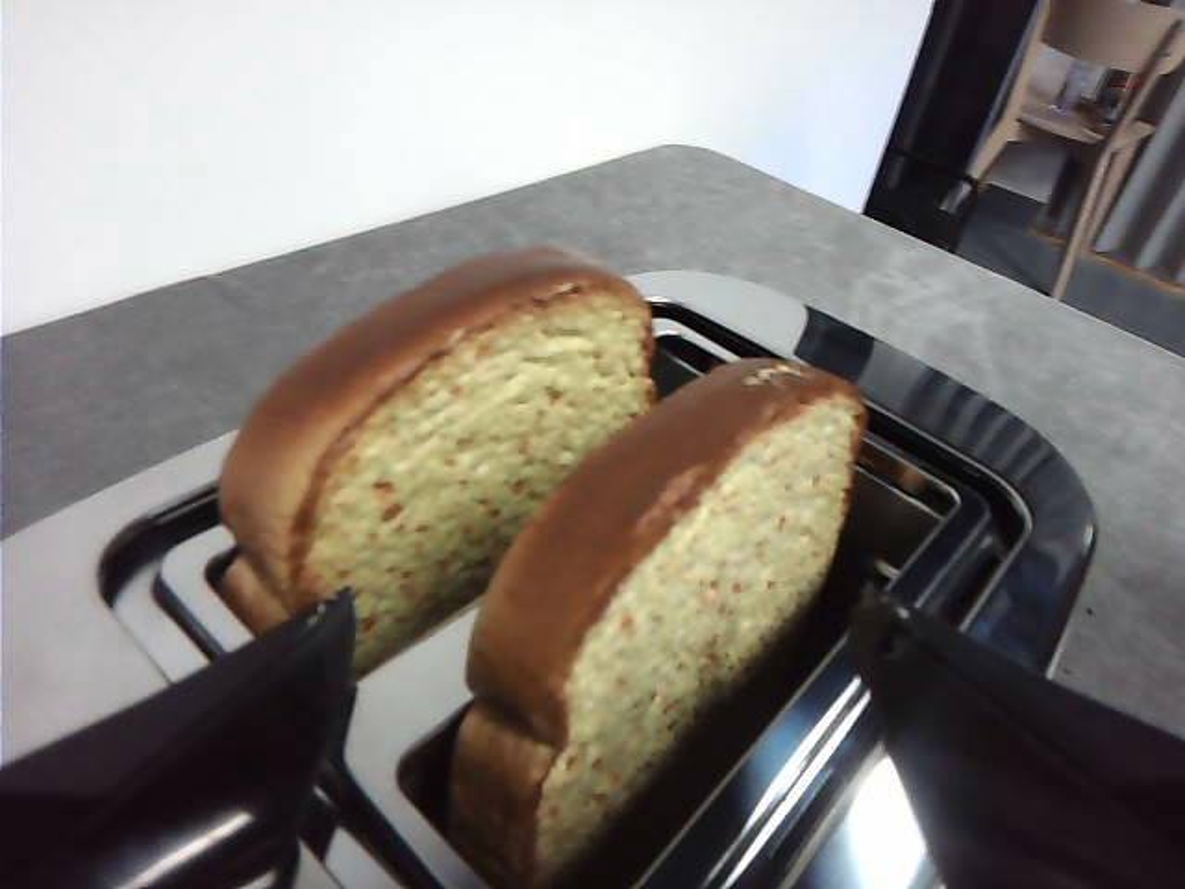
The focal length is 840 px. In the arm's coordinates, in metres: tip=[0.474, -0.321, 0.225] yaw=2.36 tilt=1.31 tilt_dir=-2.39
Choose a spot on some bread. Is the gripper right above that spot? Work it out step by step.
Bread: pixel (658, 593)
Where the gripper would land: (606, 615)
Error right in the image ~ 0.006 m
Error up in the image ~ -0.002 m
Image right, in the arm's axes = (cos(yaw), sin(yaw)) = (cos(2.36), sin(2.36)) = (-0.710, 0.704)
Image up, in the arm's axes = (-sin(yaw), cos(yaw)) = (-0.704, -0.710)
Move = error right * image right + error up * image up = 0.006 * (-0.710, 0.704) + (-0.002) * (-0.704, -0.710) = (-0.003, 0.006) m
Goal = tip + move = (0.474, -0.321) + (-0.003, 0.006) = (0.471, -0.315) m
Length of the move = sqrt((-0.003)**2 + 0.006**2) = 0.007 m
Lined up (within 0.02 m)? 0.007 < 0.02, so yes
